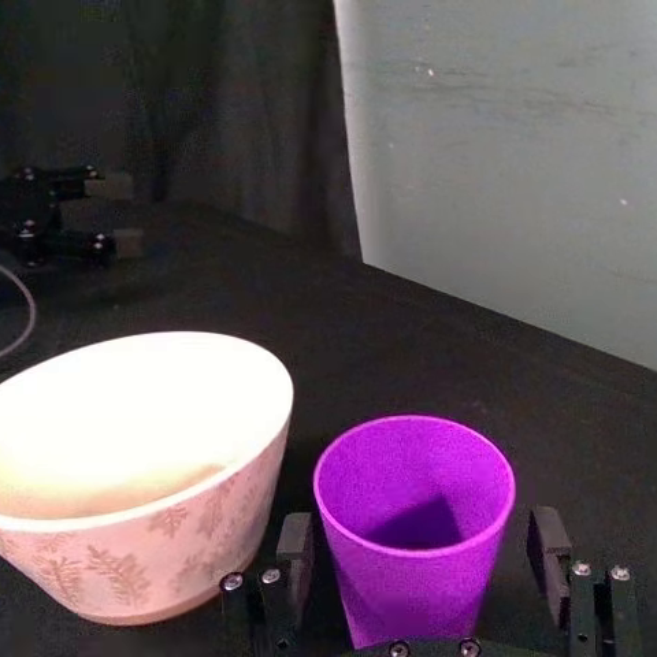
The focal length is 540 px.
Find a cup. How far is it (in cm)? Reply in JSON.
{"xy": [414, 520], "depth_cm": 22.2}
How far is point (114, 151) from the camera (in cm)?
78.9
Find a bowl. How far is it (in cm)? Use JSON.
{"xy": [125, 464], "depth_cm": 27.5}
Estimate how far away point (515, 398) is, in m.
0.36
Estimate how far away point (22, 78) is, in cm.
69.1
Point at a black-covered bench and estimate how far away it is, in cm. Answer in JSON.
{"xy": [589, 411], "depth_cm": 34.4}
